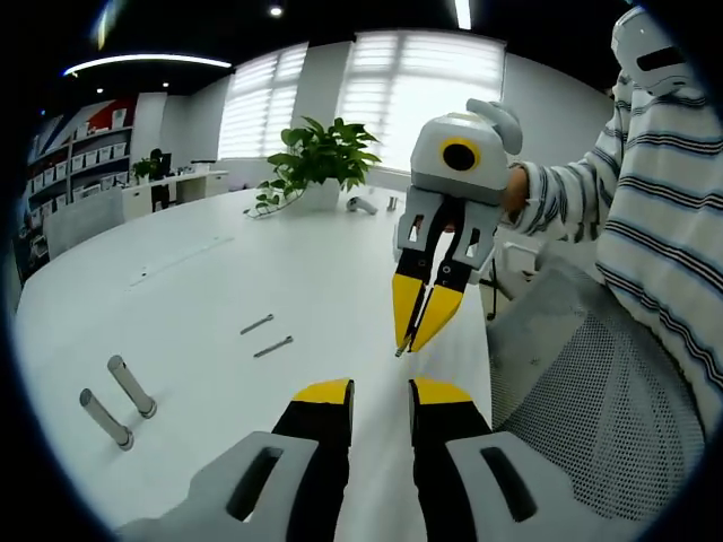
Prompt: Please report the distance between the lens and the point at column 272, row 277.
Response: That's 38.1 cm.

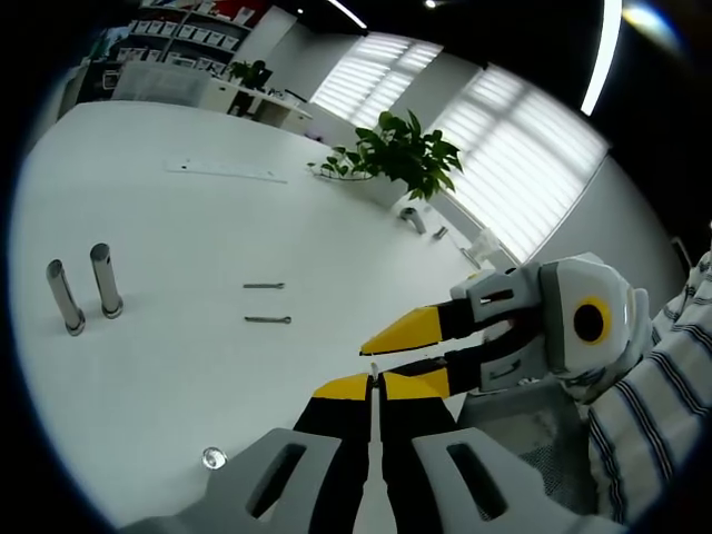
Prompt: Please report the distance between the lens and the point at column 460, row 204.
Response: That's 223.2 cm.

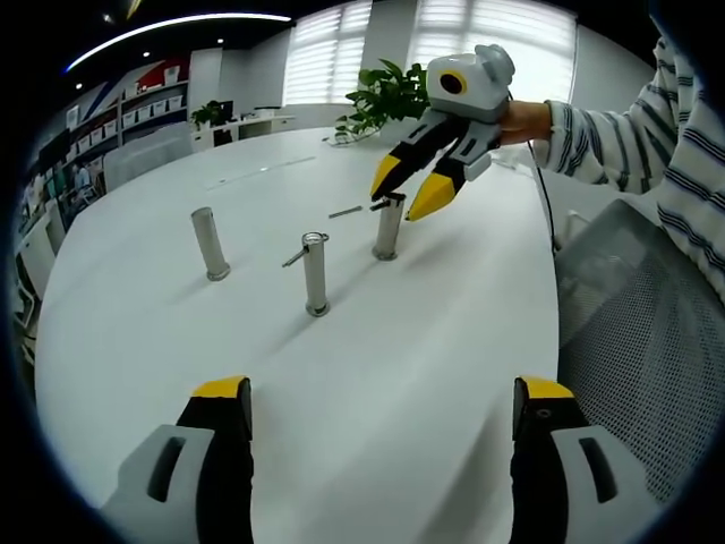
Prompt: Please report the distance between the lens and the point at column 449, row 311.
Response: That's 19.8 cm.

